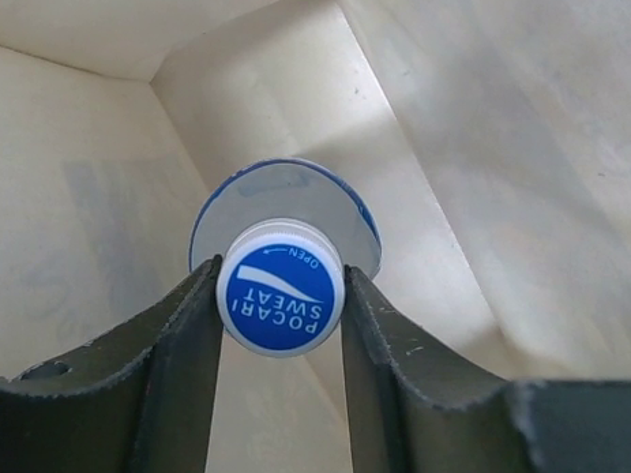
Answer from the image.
depth of the spot at pixel (585, 33)
11.7 cm
What's the distance from my viewpoint to the spot at pixel (172, 89)?
30.3 cm
what is distance between the spot at pixel (402, 146) and the spot at pixel (465, 265)
8.2 cm
How far into the scene is the spot at pixel (270, 195), counting from the camera?
15.9 cm
What's the depth of the spot at pixel (252, 92) in this frame?
30.9 cm
The spot at pixel (252, 92) to the spot at pixel (213, 100), how far?
2.4 cm
What distance separates the spot at pixel (465, 265) from the camera?
32.7 cm
